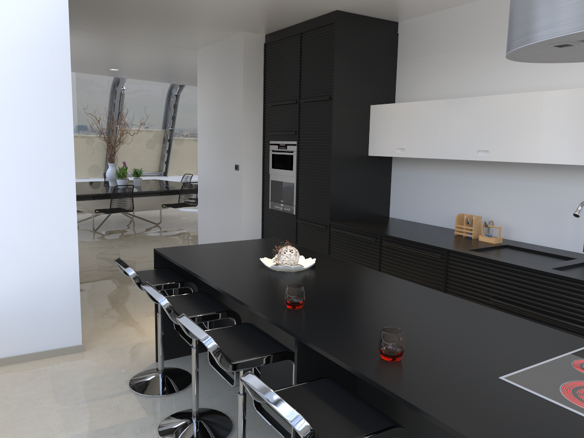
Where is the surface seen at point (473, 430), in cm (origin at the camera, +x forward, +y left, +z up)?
(138, -49, -57)

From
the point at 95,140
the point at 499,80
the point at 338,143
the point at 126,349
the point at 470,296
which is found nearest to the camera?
the point at 470,296

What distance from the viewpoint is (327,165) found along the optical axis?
5.11 metres

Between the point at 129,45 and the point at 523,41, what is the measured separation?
20.6 feet

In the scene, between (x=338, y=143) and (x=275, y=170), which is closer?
(x=338, y=143)

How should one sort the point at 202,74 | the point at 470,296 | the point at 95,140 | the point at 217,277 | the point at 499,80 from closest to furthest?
the point at 217,277
the point at 470,296
the point at 499,80
the point at 202,74
the point at 95,140

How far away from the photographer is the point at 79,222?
32.0 ft

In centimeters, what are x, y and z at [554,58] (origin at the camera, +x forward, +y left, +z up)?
(180, -94, 57)

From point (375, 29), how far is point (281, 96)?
50.5 inches

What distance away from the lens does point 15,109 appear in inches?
136

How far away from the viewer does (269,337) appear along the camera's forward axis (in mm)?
2320

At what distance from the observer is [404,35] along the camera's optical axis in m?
5.20

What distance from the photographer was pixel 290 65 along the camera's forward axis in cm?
557

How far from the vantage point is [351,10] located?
4.85 meters

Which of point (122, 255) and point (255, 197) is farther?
point (122, 255)

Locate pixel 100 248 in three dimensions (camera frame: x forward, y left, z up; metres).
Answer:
(7.62, 2.89, -0.45)

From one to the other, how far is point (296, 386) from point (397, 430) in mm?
408

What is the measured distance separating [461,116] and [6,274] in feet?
12.2

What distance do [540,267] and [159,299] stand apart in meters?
2.43

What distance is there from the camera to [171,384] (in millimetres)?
3336

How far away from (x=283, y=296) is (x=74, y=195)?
2.03 metres

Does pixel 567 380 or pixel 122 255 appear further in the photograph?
pixel 122 255

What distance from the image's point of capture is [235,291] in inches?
103
